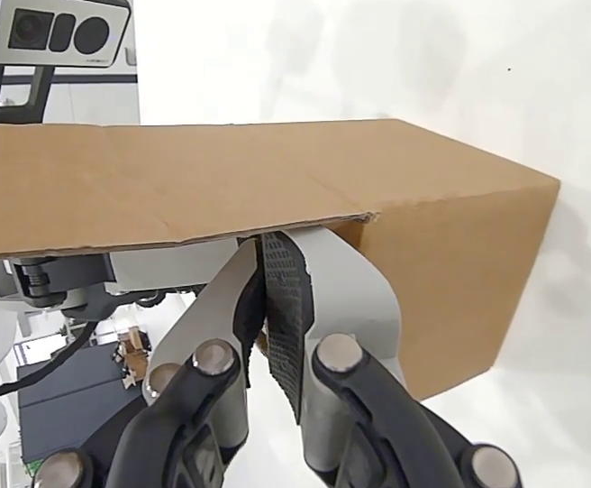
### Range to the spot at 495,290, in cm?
14.5

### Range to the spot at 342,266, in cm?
9.7

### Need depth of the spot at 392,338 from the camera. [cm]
9.5

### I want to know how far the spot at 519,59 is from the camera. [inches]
5.6

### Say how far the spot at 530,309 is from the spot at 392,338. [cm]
8.5

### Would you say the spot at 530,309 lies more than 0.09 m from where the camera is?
Yes

